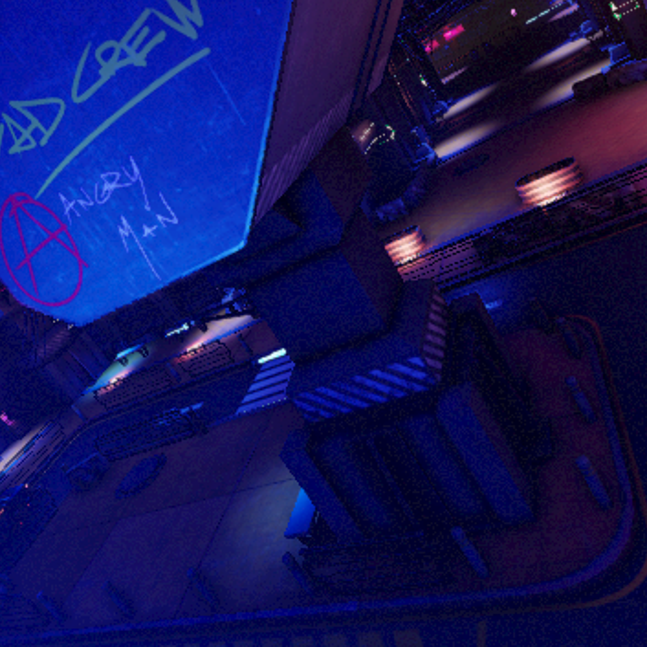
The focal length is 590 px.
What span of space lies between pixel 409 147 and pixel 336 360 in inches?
1234

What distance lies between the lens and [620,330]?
14.6 m

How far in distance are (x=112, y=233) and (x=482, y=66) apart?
59.7 metres

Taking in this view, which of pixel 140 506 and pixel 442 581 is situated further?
pixel 140 506

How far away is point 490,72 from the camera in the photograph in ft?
175

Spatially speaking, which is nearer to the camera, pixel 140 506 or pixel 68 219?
pixel 68 219

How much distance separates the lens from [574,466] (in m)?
11.7

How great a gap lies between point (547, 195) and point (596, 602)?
16487 millimetres

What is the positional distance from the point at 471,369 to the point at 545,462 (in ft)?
8.12

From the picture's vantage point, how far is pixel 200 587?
1331 centimetres

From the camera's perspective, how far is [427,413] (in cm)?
1090

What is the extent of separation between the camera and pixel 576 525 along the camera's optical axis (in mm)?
10702

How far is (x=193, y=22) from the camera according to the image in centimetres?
560

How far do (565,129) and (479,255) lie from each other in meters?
12.0

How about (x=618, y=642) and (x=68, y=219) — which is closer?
(x=68, y=219)

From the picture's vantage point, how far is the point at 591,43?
3904 centimetres

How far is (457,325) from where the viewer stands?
12758 millimetres

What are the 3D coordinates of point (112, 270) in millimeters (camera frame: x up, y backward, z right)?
(727, -7556, -2825)

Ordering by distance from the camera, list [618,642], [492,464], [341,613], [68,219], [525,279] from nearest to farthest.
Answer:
1. [68,219]
2. [618,642]
3. [492,464]
4. [341,613]
5. [525,279]

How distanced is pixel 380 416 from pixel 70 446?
2238 cm

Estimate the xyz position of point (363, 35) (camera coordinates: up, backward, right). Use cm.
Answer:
(512, -1009, 69)

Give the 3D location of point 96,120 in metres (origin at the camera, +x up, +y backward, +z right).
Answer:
(2.38, -6.44, -2.65)

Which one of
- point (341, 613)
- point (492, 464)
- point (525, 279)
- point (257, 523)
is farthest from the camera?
point (525, 279)
